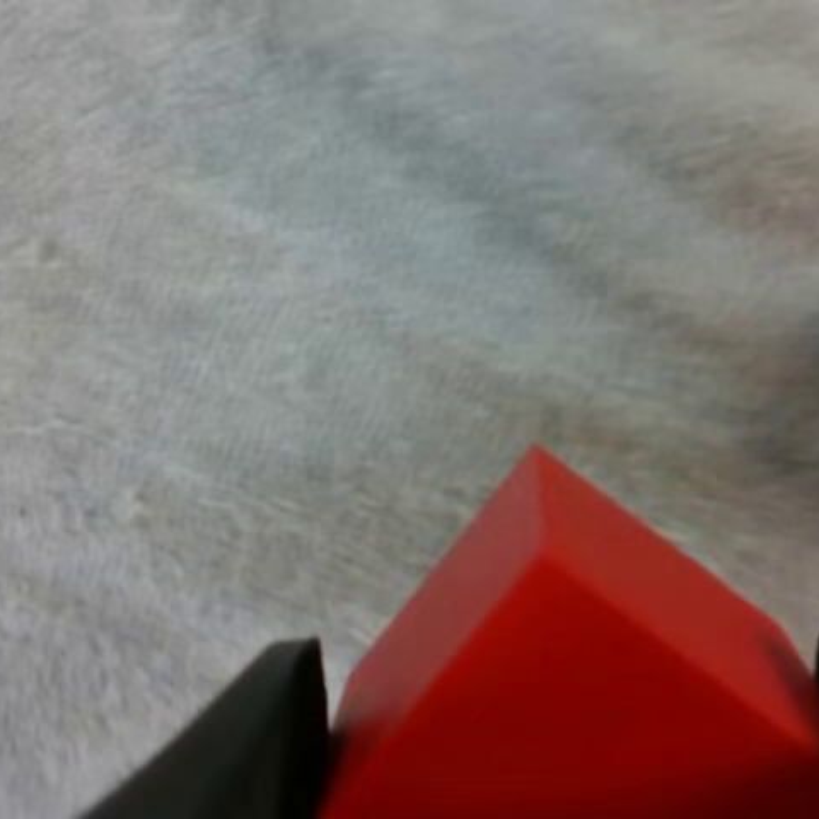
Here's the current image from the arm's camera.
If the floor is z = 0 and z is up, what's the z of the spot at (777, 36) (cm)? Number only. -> 0.0
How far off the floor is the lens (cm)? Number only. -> 21.5
